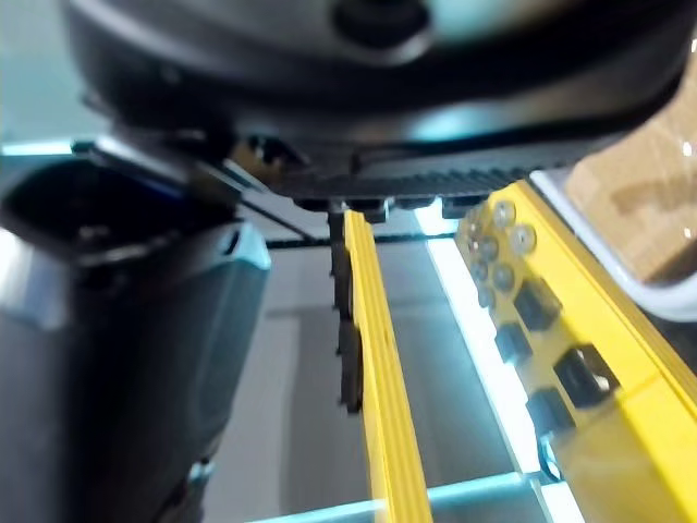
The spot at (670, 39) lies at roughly 0.036 metres from the camera.
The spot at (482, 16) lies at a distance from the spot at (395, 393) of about 0.486 metres.
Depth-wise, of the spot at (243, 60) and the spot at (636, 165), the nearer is the spot at (243, 60).
